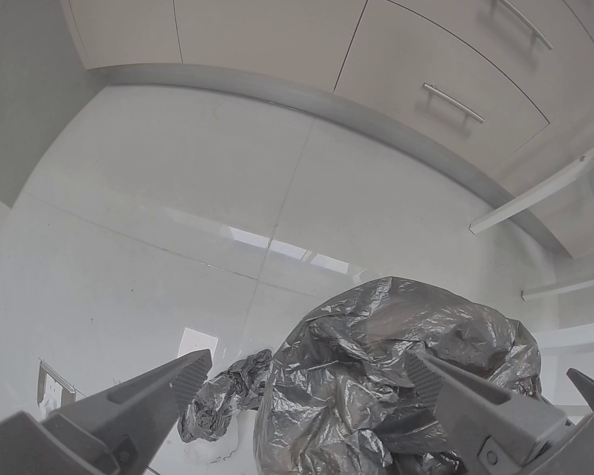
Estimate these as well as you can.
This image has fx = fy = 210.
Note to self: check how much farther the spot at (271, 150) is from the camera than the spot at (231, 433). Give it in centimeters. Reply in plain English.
Around 21.9 centimetres, I think.

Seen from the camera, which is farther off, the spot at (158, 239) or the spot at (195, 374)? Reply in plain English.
The spot at (158, 239) sits farther back.

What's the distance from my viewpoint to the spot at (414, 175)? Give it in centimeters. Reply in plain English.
51.8 centimetres.

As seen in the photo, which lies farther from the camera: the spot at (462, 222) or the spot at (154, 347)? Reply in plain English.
The spot at (462, 222) sits farther back.

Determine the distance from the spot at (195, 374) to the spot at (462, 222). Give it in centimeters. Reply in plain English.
Around 67.3 centimetres.

